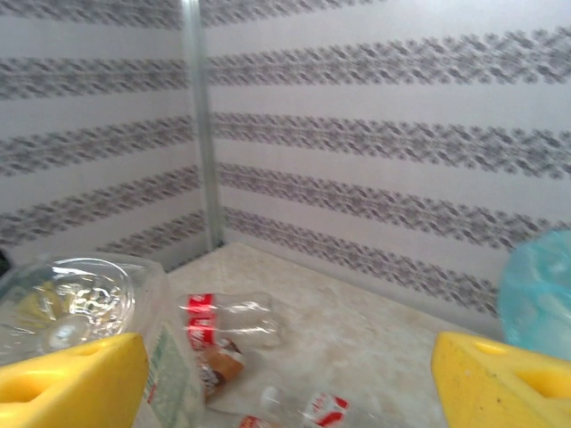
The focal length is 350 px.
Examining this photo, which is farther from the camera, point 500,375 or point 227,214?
point 227,214

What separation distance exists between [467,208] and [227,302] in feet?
1.55

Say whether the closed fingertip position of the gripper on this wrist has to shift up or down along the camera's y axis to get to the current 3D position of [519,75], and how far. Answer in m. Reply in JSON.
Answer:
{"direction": "up", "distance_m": 0.244}

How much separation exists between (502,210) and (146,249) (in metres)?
0.80

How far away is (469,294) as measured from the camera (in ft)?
2.15

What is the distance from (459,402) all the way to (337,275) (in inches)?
30.44

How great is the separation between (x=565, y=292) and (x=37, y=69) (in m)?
0.84

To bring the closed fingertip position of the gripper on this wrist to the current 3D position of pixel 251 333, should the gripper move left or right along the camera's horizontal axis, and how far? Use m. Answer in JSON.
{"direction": "left", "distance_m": 0.062}

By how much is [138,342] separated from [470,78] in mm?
618

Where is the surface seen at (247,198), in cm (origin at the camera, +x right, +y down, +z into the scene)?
(-10.4, -5.3, 95.9)

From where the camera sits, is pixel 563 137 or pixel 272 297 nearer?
pixel 563 137

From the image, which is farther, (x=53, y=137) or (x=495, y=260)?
(x=53, y=137)

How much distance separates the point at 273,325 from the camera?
61.9 cm

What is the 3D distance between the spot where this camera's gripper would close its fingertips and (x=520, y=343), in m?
0.27

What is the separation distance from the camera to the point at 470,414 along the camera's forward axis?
7.6cm

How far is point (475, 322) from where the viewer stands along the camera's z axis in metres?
0.66

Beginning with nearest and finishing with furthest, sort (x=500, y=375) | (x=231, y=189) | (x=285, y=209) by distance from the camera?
(x=500, y=375), (x=285, y=209), (x=231, y=189)

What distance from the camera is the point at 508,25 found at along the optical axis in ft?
1.64

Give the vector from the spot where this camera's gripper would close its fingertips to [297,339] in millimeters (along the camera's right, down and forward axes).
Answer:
(21, 191, 559)

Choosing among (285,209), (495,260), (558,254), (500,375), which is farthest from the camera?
(285,209)

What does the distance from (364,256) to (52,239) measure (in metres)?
0.67

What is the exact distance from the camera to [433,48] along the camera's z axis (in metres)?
0.57

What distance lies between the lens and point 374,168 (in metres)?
0.70

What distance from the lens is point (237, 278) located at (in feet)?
2.81

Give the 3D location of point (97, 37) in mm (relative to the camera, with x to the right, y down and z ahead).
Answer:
(-385, -370, 710)

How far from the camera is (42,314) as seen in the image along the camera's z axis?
144mm

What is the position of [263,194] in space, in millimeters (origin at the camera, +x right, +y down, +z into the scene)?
(-57, -60, 917)
